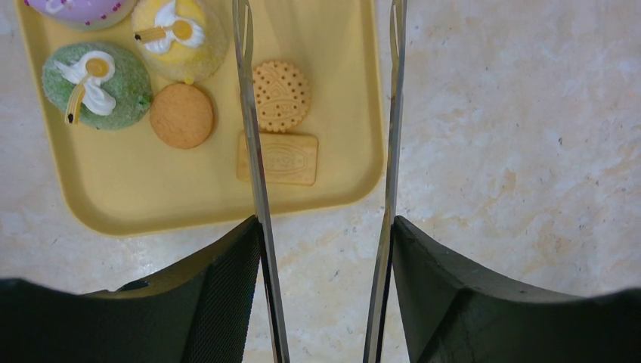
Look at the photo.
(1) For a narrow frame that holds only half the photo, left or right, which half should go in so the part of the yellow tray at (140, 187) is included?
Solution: left
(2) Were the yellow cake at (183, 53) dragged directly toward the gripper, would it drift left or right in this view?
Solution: right
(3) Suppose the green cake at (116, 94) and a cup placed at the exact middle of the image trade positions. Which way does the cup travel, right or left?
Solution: left
